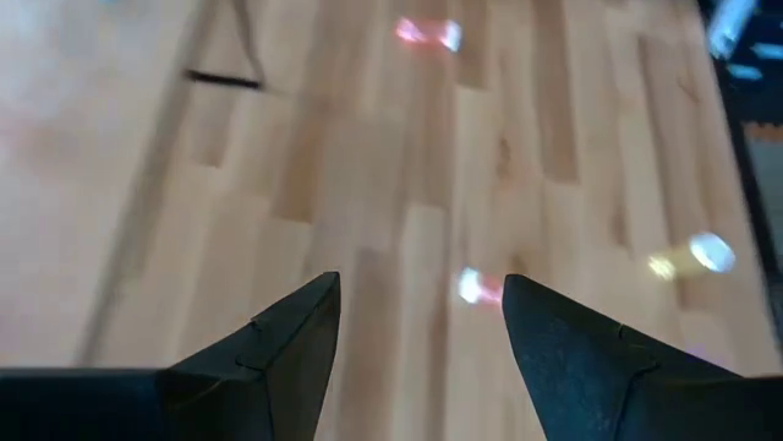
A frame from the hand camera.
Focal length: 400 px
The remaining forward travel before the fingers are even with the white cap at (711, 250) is 203 mm.
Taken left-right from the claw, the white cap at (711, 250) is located 252 mm right.
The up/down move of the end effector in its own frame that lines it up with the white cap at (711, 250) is 76 mm down.
